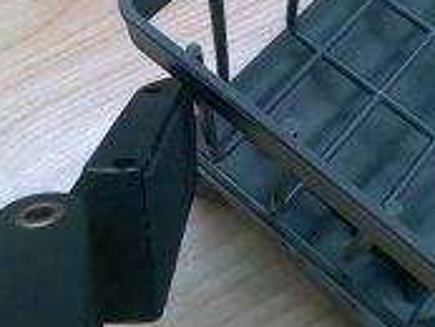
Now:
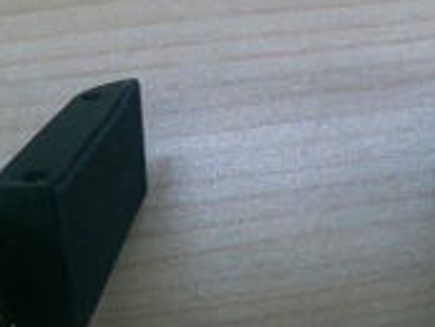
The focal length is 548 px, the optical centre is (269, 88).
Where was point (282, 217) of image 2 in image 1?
out of view
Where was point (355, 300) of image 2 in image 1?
out of view
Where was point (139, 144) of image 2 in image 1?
on the gripper
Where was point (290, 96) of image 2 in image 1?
out of view
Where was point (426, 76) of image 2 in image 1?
out of view
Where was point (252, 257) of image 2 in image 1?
out of view
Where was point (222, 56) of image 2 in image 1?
out of view
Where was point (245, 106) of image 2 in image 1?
out of view
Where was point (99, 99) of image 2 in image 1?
on the gripper
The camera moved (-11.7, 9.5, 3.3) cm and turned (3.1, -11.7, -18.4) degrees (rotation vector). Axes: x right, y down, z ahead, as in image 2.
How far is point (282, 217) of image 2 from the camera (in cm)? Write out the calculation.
Match in image 1: out of view, so can't triangulate
Depth ≈ 10.6 cm
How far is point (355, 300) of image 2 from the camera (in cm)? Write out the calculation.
Match in image 1: out of view, so can't triangulate
Depth ≈ 9.9 cm
